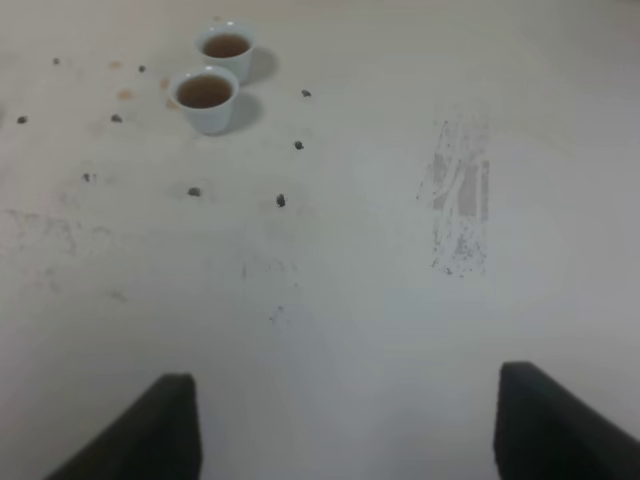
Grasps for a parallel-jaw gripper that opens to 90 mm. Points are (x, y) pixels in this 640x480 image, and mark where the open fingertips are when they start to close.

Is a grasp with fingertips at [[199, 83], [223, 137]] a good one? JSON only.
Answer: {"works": true}

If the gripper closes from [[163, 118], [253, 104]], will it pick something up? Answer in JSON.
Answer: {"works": true}

